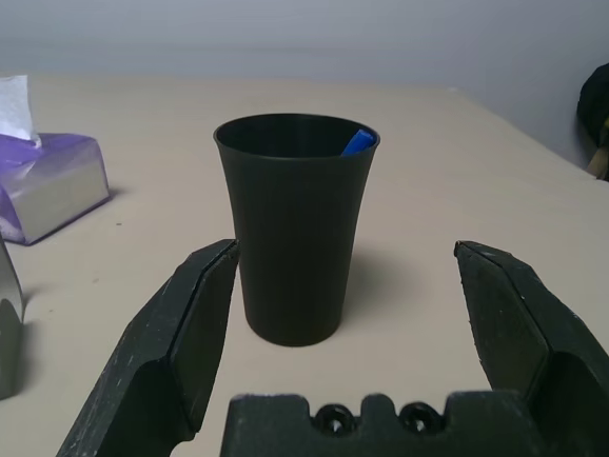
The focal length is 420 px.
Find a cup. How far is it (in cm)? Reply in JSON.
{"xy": [295, 225], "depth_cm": 19.8}
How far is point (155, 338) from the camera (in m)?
0.081
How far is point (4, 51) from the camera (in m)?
1.391
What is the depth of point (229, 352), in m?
0.228
